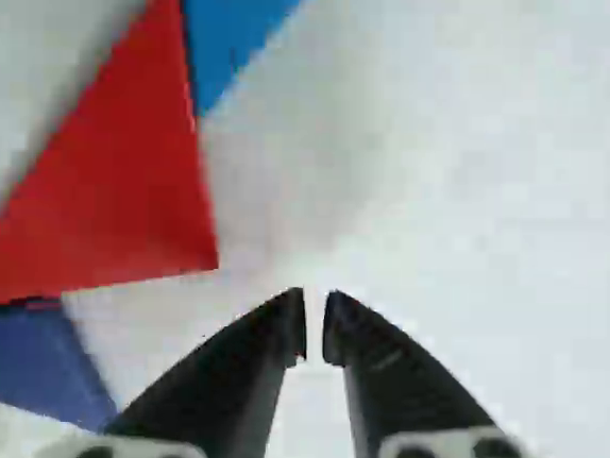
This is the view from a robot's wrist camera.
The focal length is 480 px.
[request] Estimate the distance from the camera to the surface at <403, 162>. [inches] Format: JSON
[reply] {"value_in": 4.9}
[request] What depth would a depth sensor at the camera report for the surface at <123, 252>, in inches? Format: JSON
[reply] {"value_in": 5.0}
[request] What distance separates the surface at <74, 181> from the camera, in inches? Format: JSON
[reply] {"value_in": 4.7}
